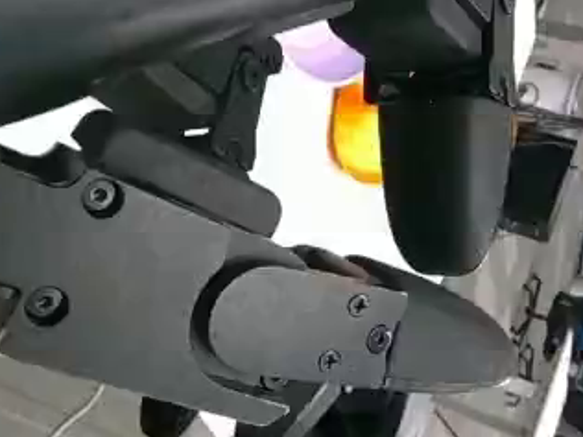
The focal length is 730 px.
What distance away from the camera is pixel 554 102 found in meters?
2.428

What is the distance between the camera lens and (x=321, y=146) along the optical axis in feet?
1.415

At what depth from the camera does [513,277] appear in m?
3.857

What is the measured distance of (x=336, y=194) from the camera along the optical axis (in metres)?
0.468
